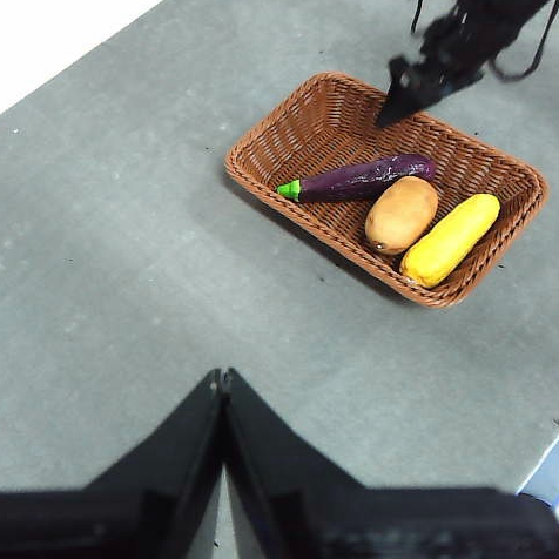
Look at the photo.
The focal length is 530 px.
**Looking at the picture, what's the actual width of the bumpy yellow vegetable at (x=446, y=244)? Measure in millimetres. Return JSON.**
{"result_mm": 40}

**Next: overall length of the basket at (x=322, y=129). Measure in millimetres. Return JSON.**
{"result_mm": 295}

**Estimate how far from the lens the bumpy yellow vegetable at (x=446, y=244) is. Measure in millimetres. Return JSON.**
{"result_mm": 519}

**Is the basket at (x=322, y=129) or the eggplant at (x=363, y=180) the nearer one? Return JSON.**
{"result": "eggplant"}

